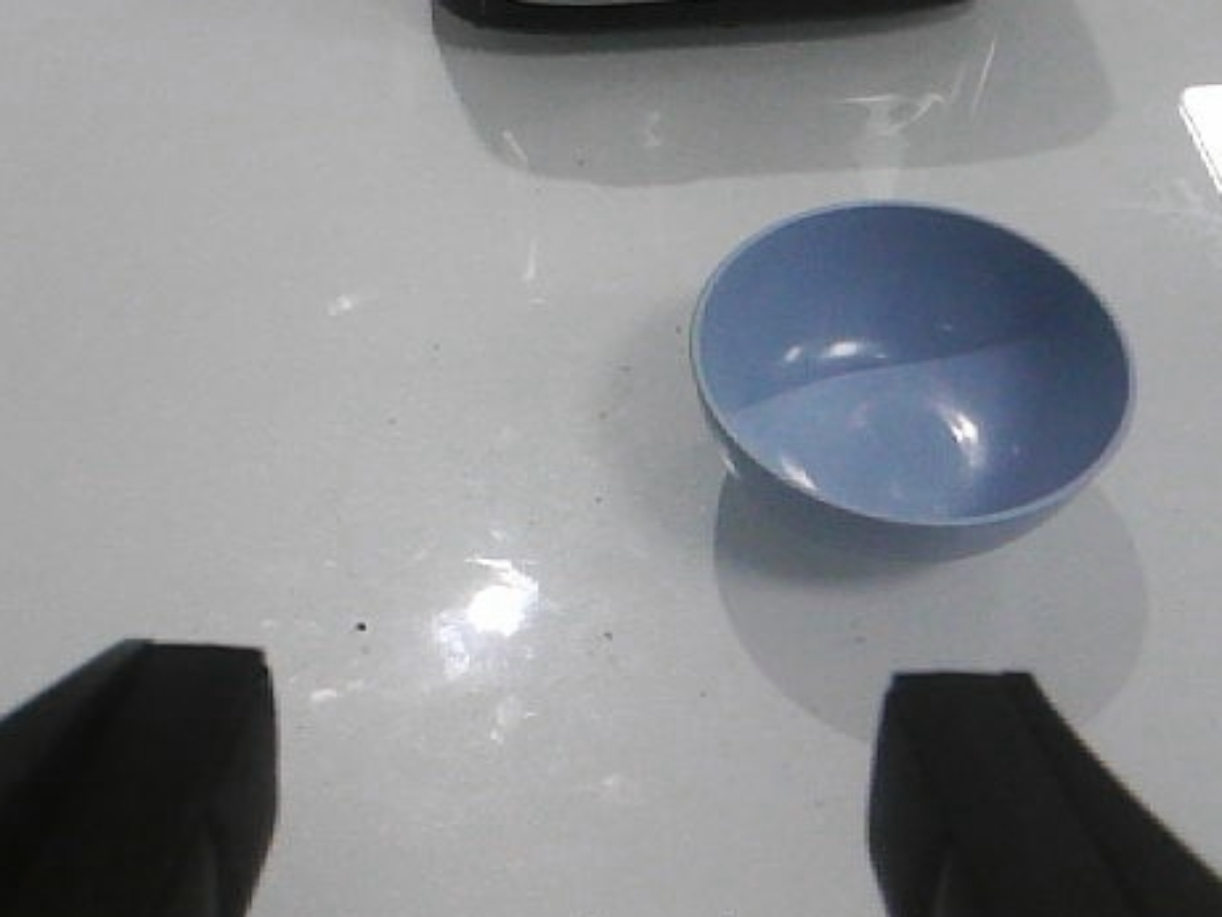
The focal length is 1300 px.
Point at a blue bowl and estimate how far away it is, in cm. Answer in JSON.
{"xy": [918, 385], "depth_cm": 45.8}
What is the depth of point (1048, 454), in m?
0.41
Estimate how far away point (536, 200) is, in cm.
53.1
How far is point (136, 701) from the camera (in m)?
0.10
